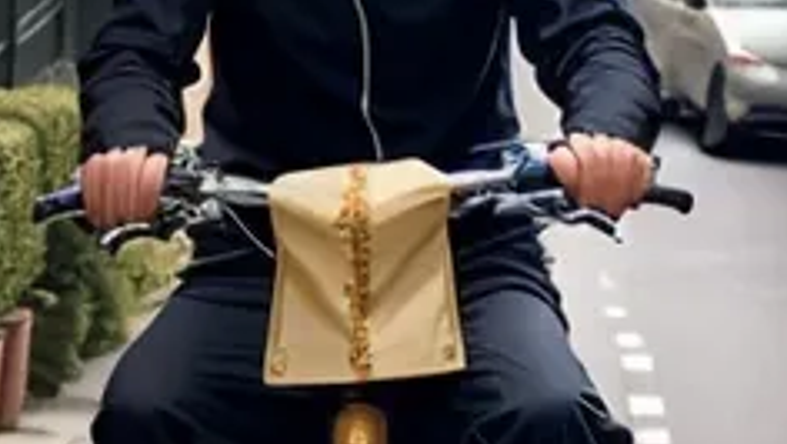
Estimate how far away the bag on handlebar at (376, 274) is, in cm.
567.2
